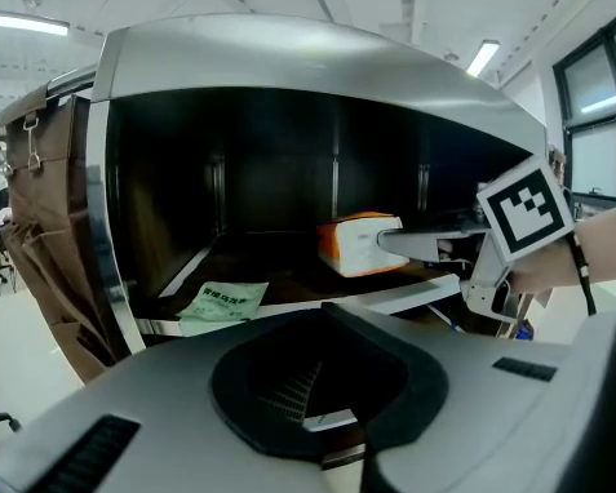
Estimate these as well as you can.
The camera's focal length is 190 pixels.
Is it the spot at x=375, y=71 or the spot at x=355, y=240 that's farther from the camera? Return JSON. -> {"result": "spot at x=355, y=240"}
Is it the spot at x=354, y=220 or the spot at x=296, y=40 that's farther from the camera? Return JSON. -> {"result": "spot at x=354, y=220"}
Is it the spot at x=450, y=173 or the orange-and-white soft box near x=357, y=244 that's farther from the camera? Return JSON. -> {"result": "spot at x=450, y=173"}
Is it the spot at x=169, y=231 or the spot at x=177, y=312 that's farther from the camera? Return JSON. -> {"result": "spot at x=169, y=231"}
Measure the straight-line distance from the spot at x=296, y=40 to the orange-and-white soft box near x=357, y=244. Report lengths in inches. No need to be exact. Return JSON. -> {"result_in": 9}
